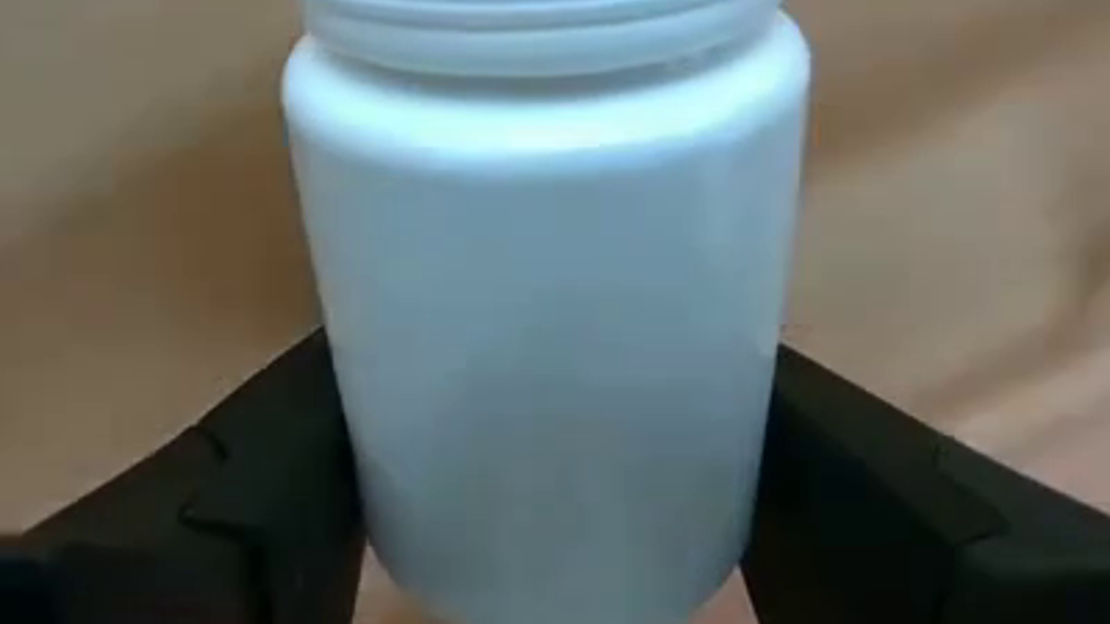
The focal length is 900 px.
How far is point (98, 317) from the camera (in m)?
0.106
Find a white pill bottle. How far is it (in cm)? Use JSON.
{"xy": [536, 203], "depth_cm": 5.7}
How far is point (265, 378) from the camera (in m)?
0.086
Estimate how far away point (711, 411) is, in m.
0.070
